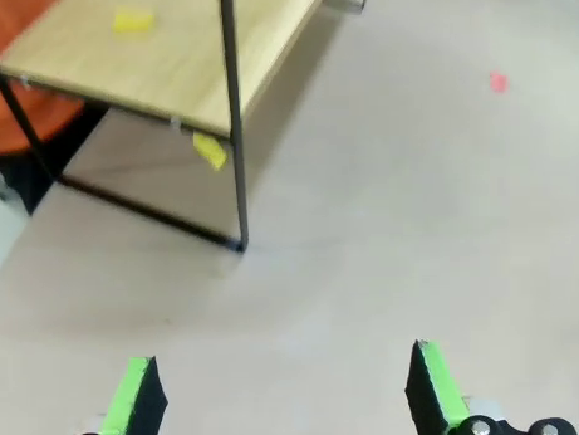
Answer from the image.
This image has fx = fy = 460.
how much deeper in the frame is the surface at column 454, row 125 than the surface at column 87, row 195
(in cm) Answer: 7.7
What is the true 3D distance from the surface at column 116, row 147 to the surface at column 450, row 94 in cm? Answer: 38.2
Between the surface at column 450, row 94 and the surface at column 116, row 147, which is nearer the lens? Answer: surface at column 116, row 147
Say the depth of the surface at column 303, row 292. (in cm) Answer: 37.4
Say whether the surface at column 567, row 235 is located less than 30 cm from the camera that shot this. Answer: no
